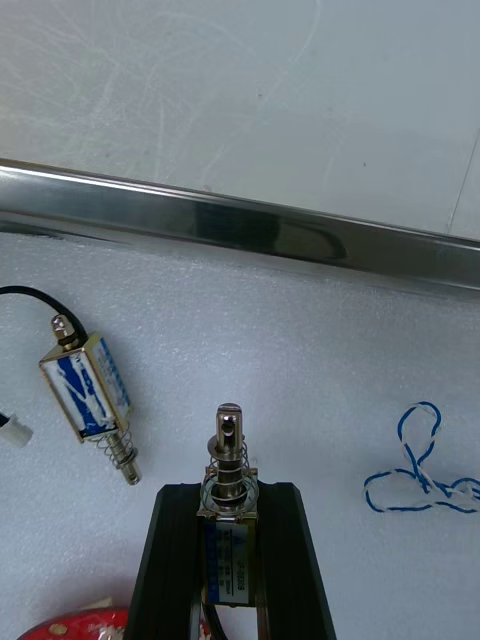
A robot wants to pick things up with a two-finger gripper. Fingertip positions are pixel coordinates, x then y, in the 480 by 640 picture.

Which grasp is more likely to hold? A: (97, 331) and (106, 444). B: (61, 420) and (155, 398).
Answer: B

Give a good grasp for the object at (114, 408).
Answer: [[47, 408], [157, 371]]

